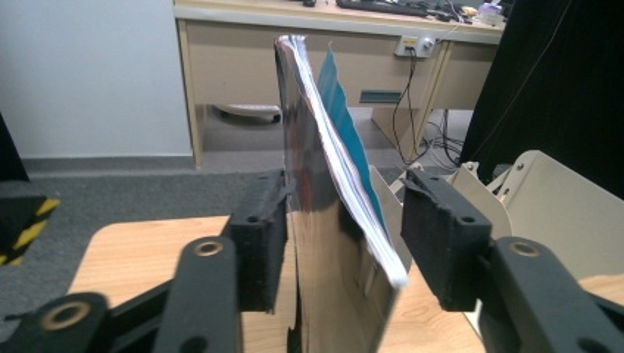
Judging by eye, the spot at pixel [43, 287] is 1.0 m from the camera.
The spot at pixel [573, 62] has a depth from the camera of 1.3 m.
In this image, the depth of the spot at pixel [189, 40] is roughly 1.3 m.
From where the picture was taken, the spot at pixel [277, 119] is about 2.1 m away.
